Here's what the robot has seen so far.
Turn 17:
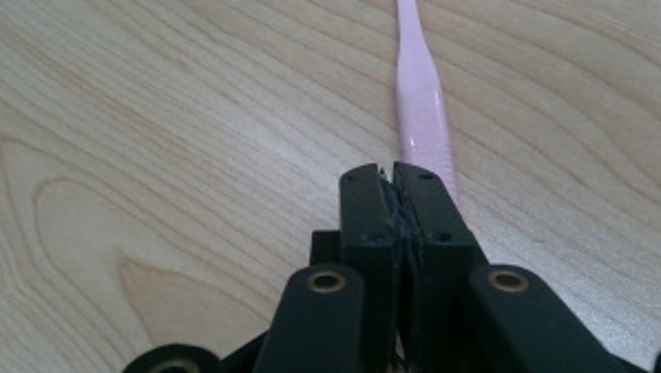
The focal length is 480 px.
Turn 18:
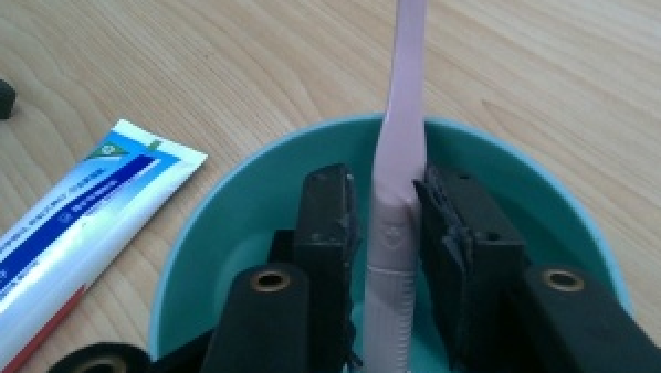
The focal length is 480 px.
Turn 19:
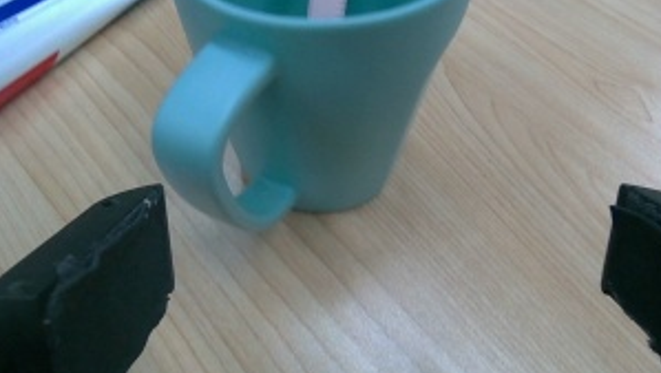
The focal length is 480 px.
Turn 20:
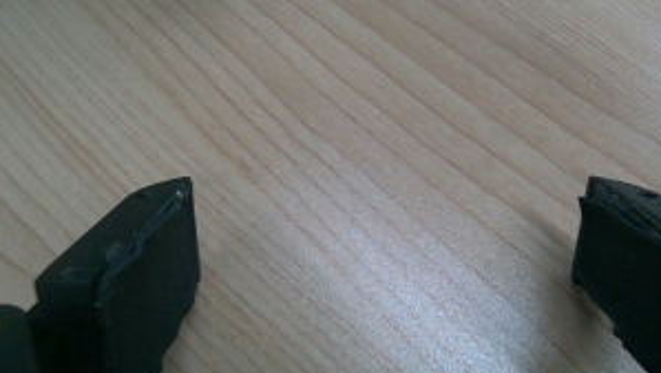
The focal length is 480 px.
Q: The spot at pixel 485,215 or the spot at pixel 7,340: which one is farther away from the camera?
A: spot at pixel 485,215
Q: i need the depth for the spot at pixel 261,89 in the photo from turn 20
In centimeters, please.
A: 12.6
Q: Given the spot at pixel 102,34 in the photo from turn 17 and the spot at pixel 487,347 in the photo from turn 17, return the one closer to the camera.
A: spot at pixel 487,347 in the photo from turn 17
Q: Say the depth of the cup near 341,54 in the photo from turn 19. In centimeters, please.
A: 10.8
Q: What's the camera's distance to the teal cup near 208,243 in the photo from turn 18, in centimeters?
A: 10.8
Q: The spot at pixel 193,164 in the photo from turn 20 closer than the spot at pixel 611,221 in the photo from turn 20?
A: no
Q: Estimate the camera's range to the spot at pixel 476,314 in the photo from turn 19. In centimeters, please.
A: 17.1
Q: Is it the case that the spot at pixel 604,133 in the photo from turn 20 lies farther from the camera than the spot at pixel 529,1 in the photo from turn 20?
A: no
